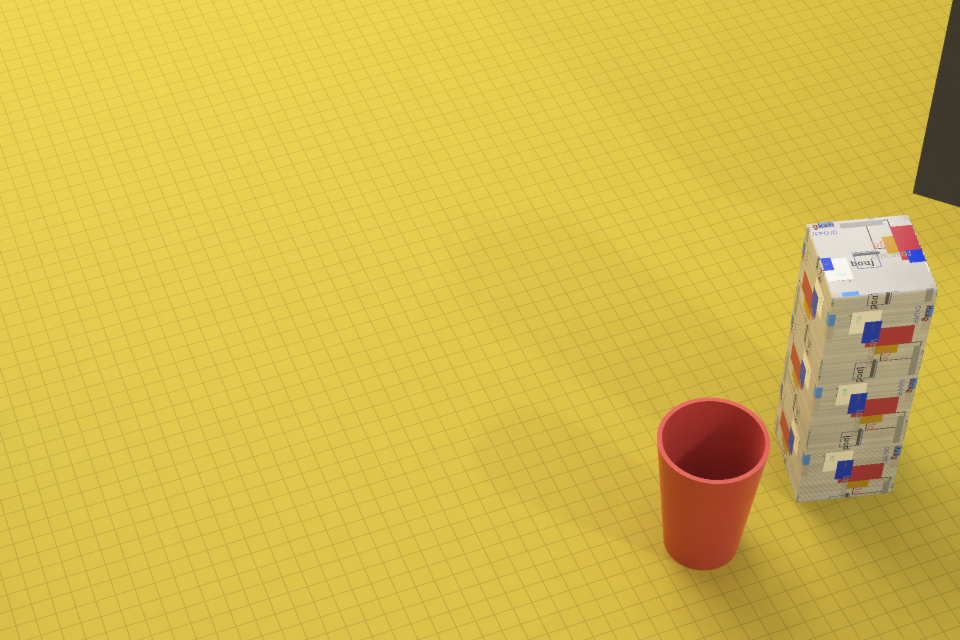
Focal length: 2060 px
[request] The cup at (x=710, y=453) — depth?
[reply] 4.3 ft
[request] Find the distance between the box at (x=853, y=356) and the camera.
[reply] 4.1 ft
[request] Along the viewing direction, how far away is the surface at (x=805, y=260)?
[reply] 4.2 ft
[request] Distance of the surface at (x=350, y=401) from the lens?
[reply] 4.7 ft
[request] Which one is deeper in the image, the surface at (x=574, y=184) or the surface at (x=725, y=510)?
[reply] the surface at (x=574, y=184)
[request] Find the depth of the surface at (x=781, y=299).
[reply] 4.9 ft
